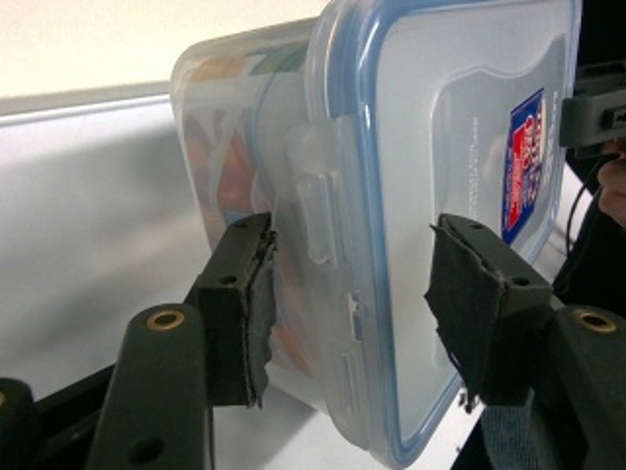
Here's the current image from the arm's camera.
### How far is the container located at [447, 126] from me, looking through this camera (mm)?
124 millimetres

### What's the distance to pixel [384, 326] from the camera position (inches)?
3.8 inches

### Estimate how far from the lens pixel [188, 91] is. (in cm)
12.6 centimetres

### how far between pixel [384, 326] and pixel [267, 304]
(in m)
0.027 metres

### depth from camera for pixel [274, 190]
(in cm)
10.6 centimetres

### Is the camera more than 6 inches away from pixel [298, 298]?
No

